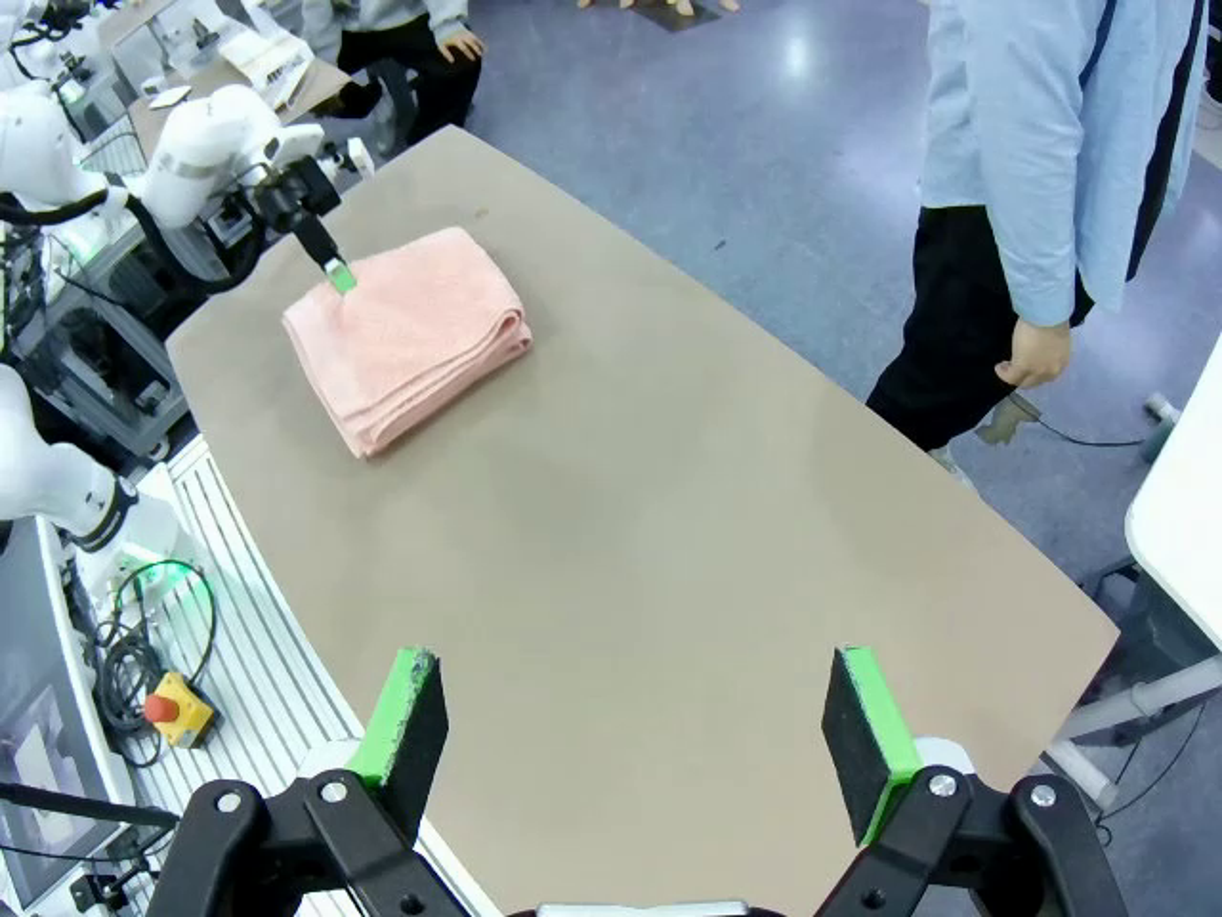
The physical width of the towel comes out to 0.246 meters.
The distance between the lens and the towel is 0.734 meters.
